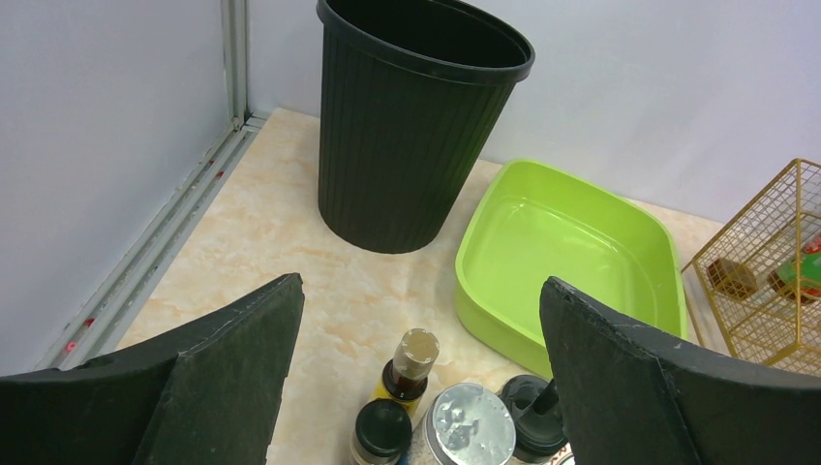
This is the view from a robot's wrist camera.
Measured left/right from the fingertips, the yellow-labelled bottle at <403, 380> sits 10 millimeters to the left.
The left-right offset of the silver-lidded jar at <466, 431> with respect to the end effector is 31 millimeters to the right.
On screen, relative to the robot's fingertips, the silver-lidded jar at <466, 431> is lower.
